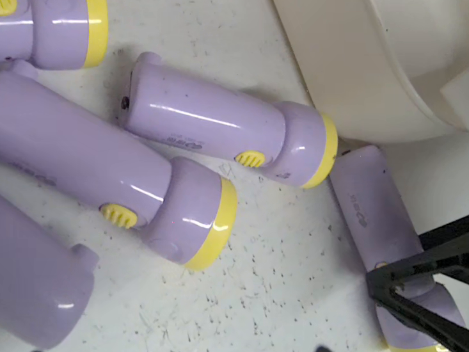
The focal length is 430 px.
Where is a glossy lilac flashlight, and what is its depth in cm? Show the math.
Position in the image: (203, 118)
Edge pixels: (219, 157), (241, 92)
Apparent span = √((241 − 219)² + (157 − 92)²) = 69 px
True span ≈ 3.4 cm
Distance = focal length × true span ÷ apparent span = 430 × 3.4 ÷ 69 = 21.2 cm
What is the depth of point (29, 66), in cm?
19.0
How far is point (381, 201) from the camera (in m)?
0.264
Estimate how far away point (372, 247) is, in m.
0.266
